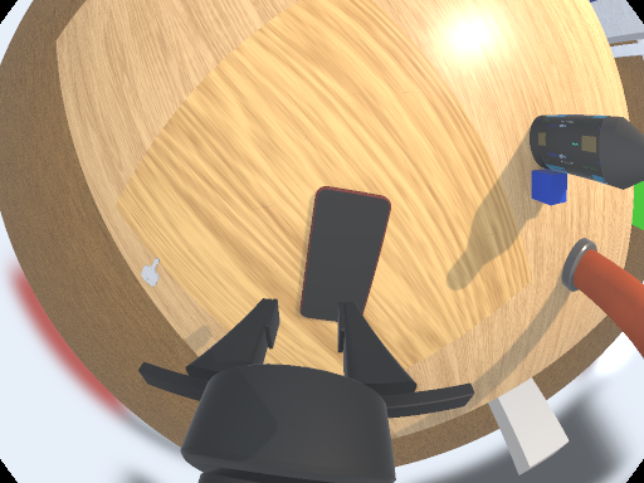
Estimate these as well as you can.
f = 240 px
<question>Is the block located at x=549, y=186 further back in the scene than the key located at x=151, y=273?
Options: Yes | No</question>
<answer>No</answer>
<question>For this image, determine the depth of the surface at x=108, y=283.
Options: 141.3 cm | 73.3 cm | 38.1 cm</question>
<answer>141.3 cm</answer>
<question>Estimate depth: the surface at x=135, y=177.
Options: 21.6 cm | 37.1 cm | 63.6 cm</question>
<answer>21.6 cm</answer>
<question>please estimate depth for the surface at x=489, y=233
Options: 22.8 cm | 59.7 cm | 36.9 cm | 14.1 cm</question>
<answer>22.8 cm</answer>
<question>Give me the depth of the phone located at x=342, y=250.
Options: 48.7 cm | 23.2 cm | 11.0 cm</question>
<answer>23.2 cm</answer>
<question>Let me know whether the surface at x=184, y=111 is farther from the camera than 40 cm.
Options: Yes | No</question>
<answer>No</answer>
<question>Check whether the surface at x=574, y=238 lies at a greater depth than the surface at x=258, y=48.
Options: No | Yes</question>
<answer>Yes</answer>
